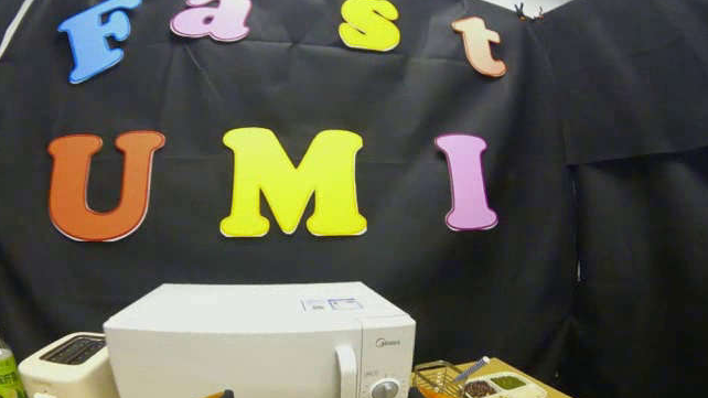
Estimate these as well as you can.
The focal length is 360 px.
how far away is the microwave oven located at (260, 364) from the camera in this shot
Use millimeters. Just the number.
350
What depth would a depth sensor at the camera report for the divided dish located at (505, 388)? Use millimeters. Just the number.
535
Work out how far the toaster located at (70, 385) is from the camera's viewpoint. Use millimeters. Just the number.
259
